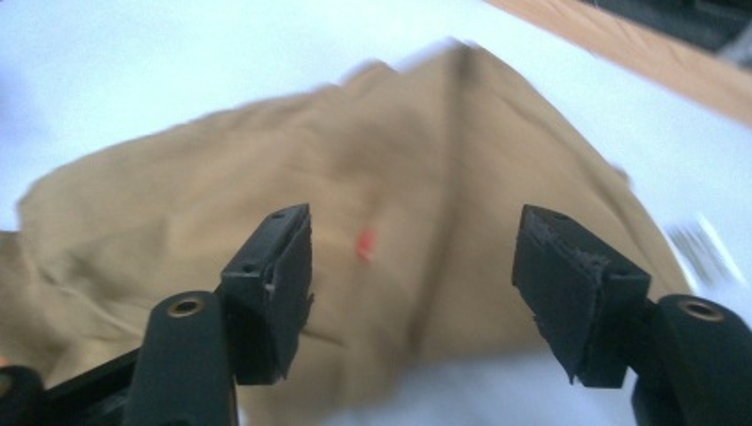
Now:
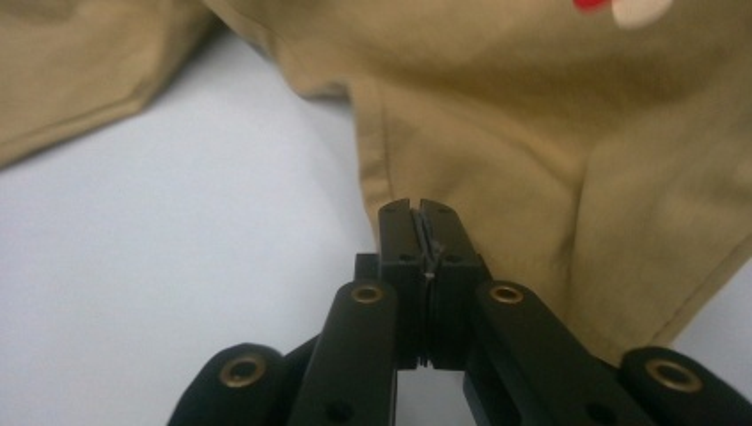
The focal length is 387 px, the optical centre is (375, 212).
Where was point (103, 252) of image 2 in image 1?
out of view
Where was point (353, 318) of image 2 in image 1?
on the gripper
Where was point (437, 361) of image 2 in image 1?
on the gripper
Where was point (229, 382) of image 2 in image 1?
on the gripper
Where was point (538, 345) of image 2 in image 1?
on the gripper
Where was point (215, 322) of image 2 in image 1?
out of view
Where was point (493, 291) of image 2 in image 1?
on the gripper
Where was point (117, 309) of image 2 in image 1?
out of view
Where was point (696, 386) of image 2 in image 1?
on the gripper
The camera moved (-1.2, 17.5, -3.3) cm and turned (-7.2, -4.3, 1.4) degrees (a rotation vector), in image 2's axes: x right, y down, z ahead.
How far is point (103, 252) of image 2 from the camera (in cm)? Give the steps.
Match in image 1: out of view, so can't triangulate
Depth ≈ 13.9 cm
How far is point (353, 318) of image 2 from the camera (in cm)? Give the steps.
Match in image 1: it moves with the camera, so can't triangulate
Depth ≈ 6.3 cm
